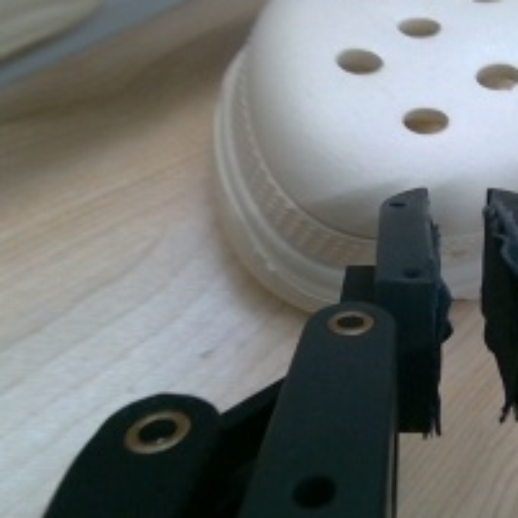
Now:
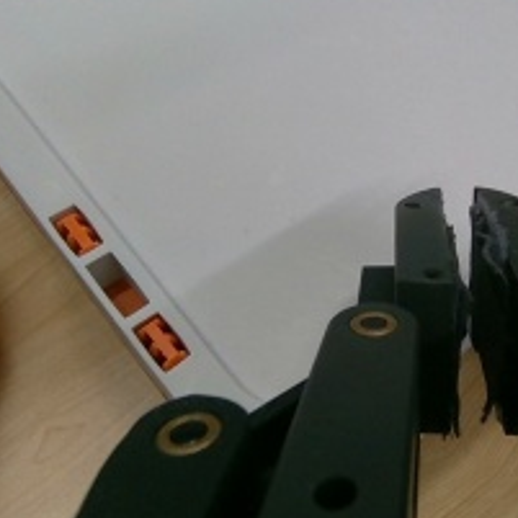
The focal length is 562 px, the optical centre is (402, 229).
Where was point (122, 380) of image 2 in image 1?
out of view
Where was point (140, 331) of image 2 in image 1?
out of view
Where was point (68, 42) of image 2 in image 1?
out of view
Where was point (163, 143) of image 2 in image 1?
out of view
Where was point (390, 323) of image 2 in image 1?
on the gripper
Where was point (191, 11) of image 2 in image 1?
out of view
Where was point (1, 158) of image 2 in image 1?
out of view
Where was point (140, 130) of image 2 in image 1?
out of view
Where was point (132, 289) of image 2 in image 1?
out of view
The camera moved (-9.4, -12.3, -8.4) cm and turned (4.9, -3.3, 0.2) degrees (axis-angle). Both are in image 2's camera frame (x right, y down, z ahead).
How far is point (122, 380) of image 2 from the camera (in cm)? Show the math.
Match in image 1: out of view, so can't triangulate
Estimated depth ≈ 24.8 cm
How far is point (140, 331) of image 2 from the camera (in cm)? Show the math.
Match in image 1: out of view, so can't triangulate
Estimated depth ≈ 9.6 cm
